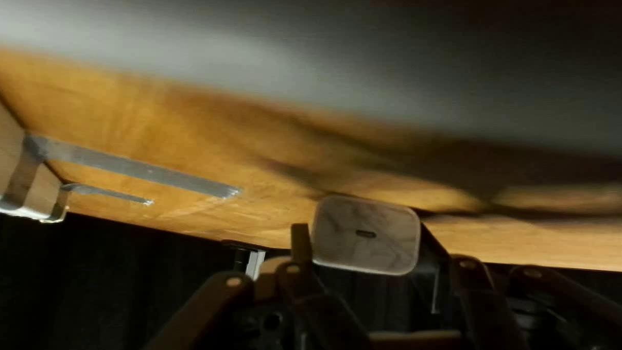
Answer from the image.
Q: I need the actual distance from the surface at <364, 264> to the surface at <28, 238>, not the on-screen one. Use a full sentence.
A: The estimated distance from the surface at <28, 238> to the surface at <364, 264> is 0.79 m.
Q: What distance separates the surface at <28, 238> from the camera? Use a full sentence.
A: In camera coordinates, the surface at <28, 238> has a depth of 0.71 m.
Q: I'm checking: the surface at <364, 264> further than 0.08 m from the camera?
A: Yes.
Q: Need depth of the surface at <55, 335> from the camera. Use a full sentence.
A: The z-distance from the camera to the surface at <55, 335> is 0.72 m.
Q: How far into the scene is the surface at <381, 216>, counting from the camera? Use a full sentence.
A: Seen from the camera, the surface at <381, 216> lies at a depth of 0.15 m.
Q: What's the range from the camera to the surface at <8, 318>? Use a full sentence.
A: The range from the camera to the surface at <8, 318> is 0.69 m.
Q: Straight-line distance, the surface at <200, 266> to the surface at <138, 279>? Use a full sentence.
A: The distance of the surface at <200, 266> from the surface at <138, 279> is about 0.12 m.
